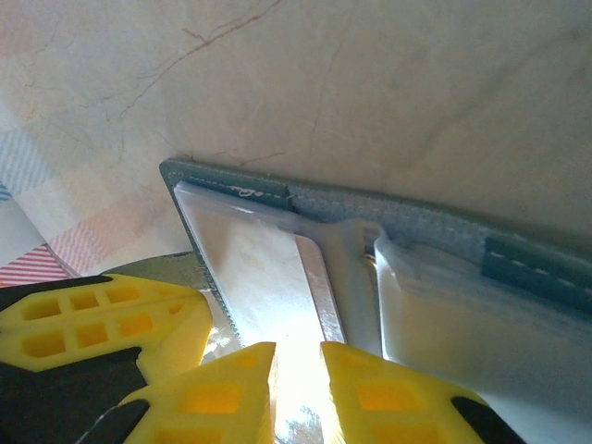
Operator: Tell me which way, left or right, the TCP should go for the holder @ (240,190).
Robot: left
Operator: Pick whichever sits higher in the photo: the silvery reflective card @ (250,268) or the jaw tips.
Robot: the silvery reflective card @ (250,268)
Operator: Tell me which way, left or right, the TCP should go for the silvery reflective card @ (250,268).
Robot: left
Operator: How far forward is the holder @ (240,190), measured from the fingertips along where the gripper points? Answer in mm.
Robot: 19 mm
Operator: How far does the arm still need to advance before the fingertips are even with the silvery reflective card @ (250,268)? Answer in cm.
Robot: 2.0 cm
